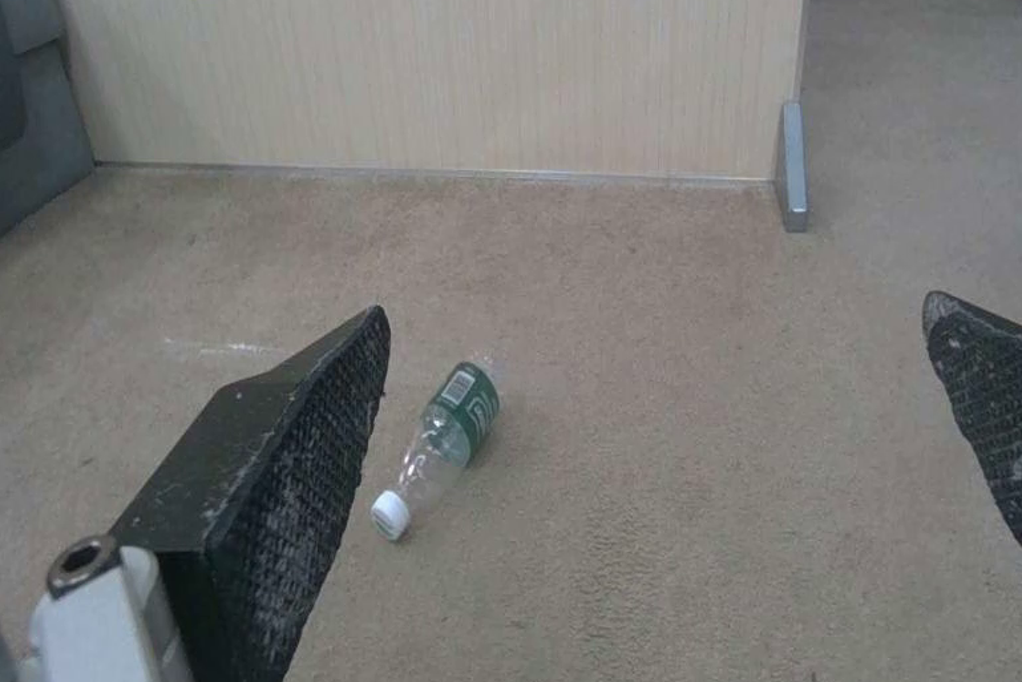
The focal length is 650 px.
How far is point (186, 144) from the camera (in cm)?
115.1
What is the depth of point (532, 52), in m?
1.019
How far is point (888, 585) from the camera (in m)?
0.529
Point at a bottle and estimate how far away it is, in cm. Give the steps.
Position in the image: (445, 446)
Opposite edges: (413, 440), (462, 468)
Apparent size = sqrt((462 - 413)^2 + (468 - 440)^2) = 56 px
Real size: about 5.3 cm
Depth = focal length * real size / apparent size = 650 * 5.3 / 56 = 61.5 cm
